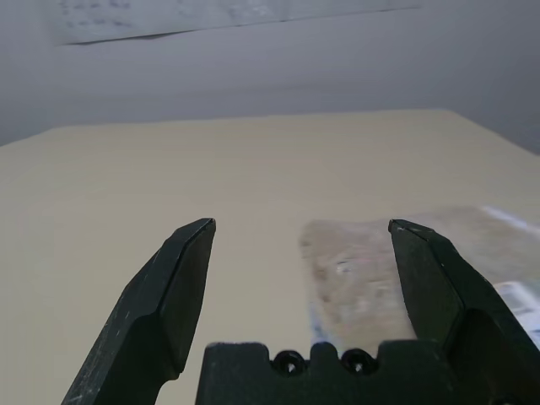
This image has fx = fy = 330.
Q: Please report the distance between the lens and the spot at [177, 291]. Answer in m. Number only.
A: 0.086
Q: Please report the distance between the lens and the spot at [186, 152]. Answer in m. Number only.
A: 0.762
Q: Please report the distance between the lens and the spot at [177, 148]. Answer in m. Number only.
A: 0.800
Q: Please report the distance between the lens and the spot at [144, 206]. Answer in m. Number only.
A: 0.497
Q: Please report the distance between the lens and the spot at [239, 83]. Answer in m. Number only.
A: 1.134
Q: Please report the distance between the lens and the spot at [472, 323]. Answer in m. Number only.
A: 0.075
